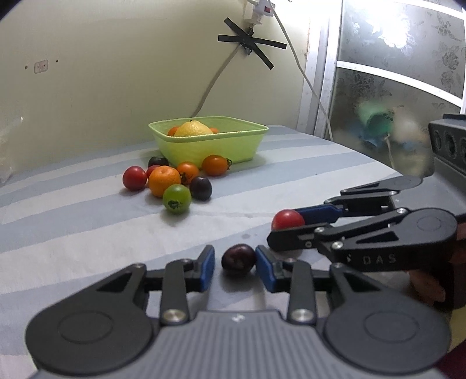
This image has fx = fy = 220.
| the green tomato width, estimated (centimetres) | 2.9 |
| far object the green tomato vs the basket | basket |
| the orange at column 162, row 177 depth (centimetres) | 23.0 |
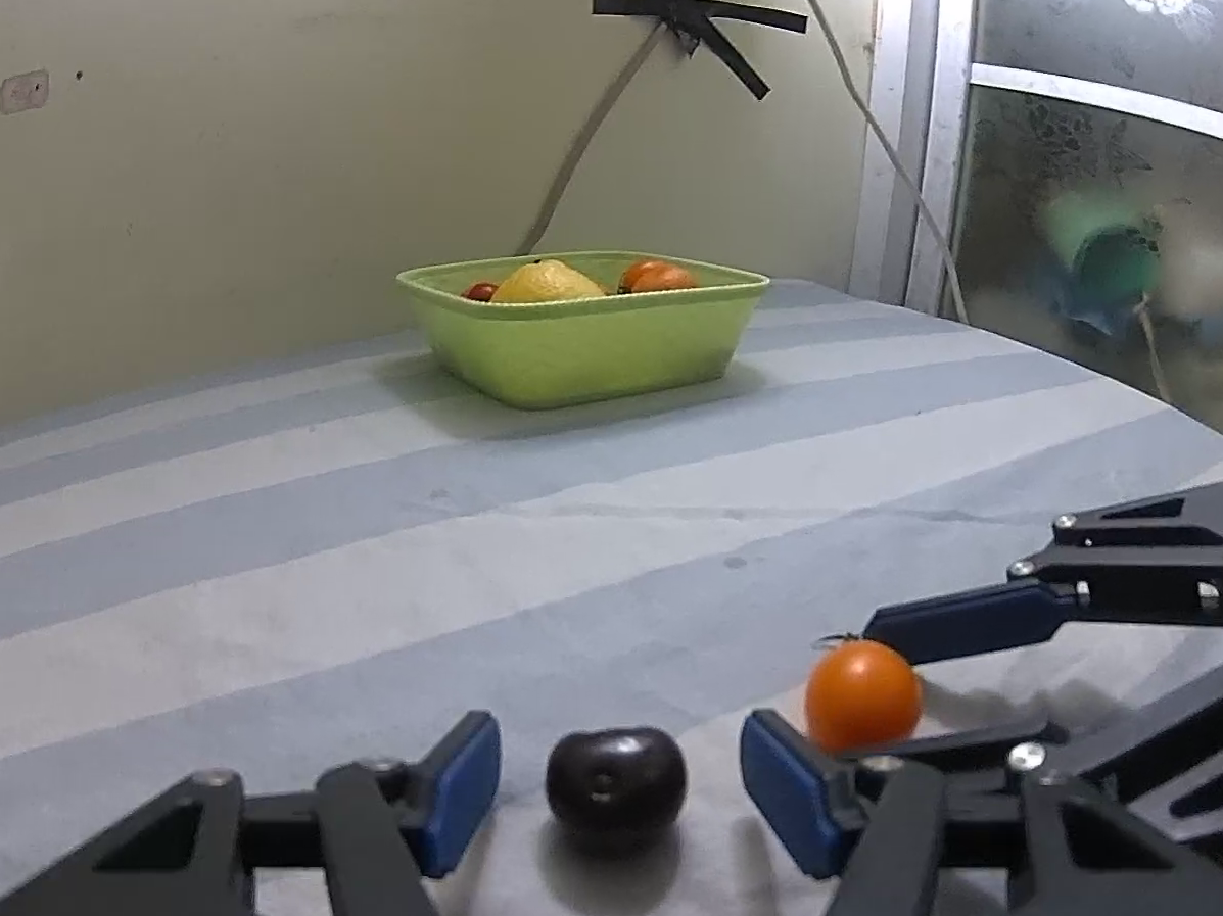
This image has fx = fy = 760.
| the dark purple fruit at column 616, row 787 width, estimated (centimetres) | 2.8 |
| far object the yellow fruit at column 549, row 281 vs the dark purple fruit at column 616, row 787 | yellow fruit |
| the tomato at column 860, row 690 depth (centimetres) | 17.1 |
